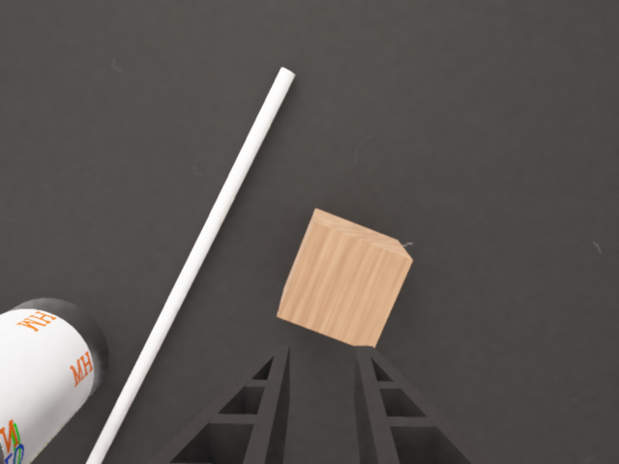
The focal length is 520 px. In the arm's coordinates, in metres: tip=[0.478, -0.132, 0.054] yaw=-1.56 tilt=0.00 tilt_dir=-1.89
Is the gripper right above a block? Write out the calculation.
Block: at (344, 280)
Where the gripper would land: (322, 321)
Offset right in the image ≈ 0.007 m
Offset up in the image ≈ 0.014 m
Image right, in the arm's axes = (cos(yaw), sin(yaw)) = (cos(-1.56), sin(-1.56)) = (0.011, -1.000)
Image up, in the arm's axes = (-sin(yaw), cos(yaw)) = (1.000, 0.011)
Move = offset right * image right + offset up * image up = 0.007 * (0.011, -1.000) + 0.014 * (1.000, 0.011) = (0.014, -0.007) m
Target = tip + move = (0.478, -0.132) + (0.014, -0.007) = (0.492, -0.139) m
Length of the move = sqrt(0.014^2 + (-0.007)^2) = 0.016 m
Lined up (within 0.02 m)? 0.016 < 0.02, so yes
